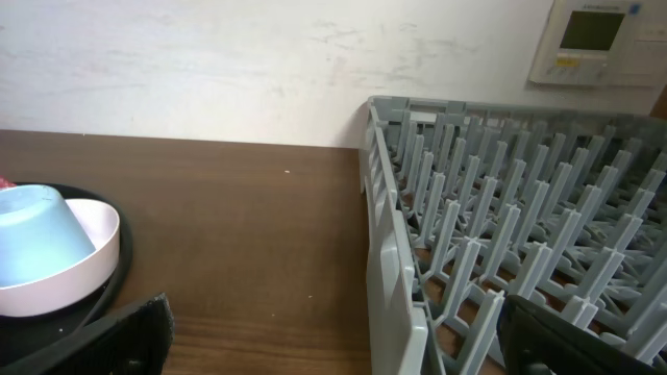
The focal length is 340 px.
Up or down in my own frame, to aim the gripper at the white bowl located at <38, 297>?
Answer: Down.
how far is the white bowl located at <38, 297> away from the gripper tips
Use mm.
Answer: 285 mm.
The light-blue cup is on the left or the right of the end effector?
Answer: Left.
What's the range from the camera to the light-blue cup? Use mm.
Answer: 264 mm.
